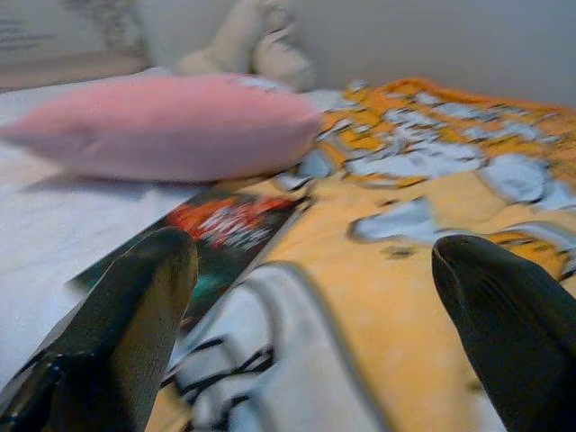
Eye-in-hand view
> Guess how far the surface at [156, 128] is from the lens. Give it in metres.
That's 0.430 m.
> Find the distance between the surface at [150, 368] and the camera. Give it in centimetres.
7.3 cm or so.
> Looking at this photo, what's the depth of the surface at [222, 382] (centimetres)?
That's 23.8 cm.
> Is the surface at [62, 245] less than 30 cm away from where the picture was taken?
no
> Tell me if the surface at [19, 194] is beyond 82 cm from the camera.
no
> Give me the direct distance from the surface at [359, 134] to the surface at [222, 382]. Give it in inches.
It's about 24.1 in.
